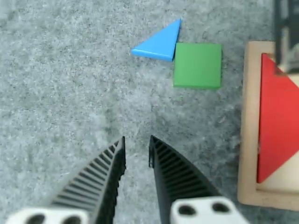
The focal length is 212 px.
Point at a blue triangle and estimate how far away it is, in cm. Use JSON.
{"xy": [158, 43], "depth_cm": 14.6}
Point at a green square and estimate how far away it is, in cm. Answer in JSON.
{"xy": [197, 65], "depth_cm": 14.2}
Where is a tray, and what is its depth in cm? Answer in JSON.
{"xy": [247, 121], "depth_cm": 13.7}
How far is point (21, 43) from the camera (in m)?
0.157
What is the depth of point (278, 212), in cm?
14.4
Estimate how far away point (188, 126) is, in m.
0.150
